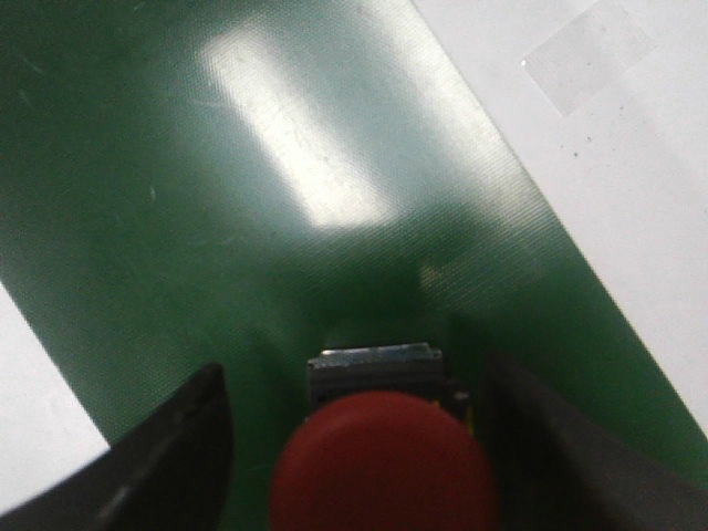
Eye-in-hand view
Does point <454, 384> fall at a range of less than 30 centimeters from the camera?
Yep.
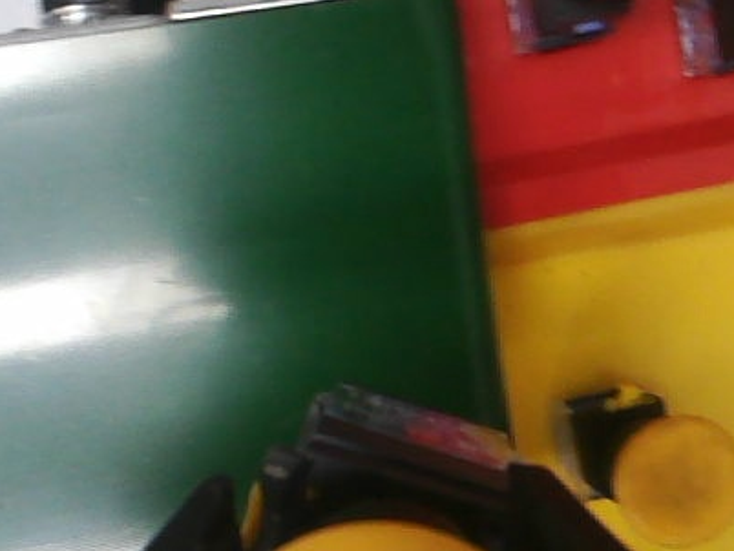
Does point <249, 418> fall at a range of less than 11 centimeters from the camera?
Nope.
